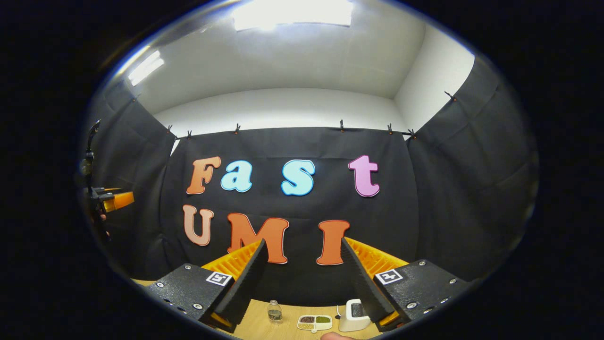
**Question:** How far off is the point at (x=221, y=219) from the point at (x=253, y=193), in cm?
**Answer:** 25.1 cm

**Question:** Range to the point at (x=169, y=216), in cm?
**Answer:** 74.1 cm

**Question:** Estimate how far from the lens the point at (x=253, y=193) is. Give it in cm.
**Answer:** 79.0 cm

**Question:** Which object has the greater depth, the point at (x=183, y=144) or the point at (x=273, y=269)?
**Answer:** the point at (x=183, y=144)

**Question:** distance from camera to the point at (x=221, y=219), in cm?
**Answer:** 75.6 cm

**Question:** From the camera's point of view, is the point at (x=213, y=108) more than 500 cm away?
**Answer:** nope

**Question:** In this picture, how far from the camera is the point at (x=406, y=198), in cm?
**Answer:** 63.7 cm

